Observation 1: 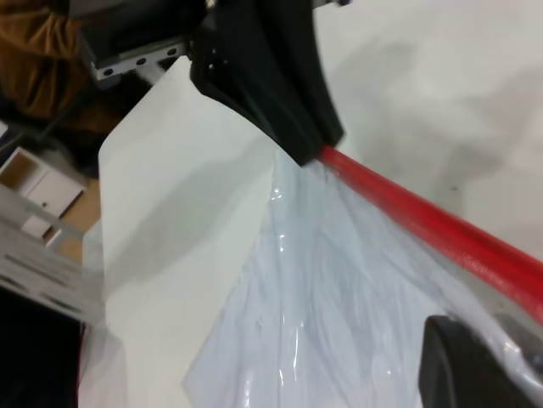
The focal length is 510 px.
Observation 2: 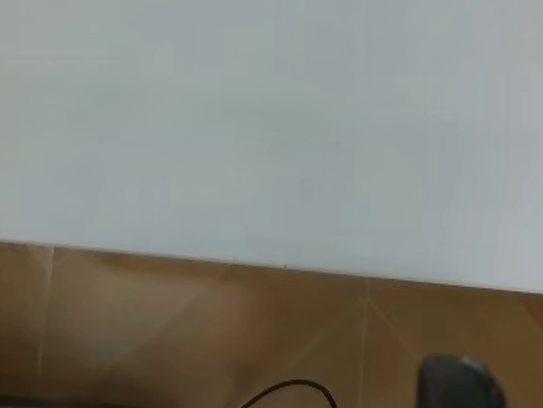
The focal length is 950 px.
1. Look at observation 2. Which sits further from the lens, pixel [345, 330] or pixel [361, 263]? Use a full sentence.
Given pixel [361, 263] and pixel [345, 330], the farther one from the lens is pixel [345, 330].
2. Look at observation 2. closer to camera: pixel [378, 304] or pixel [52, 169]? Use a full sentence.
Of pixel [378, 304] and pixel [52, 169], the lower depth value goes to pixel [52, 169].
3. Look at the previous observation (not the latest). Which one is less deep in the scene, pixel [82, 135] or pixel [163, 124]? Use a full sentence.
Of pixel [163, 124] and pixel [82, 135], the one nearer the lens is pixel [163, 124].
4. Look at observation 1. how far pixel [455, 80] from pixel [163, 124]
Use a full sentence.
The estimated distance from pixel [163, 124] to pixel [455, 80] is 42.8 cm.
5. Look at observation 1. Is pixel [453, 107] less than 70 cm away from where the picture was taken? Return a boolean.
True
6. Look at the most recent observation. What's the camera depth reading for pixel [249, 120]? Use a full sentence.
Pixel [249, 120] sits 42.0 cm from the camera.
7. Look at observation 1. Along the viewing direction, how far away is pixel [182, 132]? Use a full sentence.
From the lens, pixel [182, 132] is about 64.5 cm away.
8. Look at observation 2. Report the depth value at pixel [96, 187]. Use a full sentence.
Along the camera's viewing axis, pixel [96, 187] is 41.4 cm out.
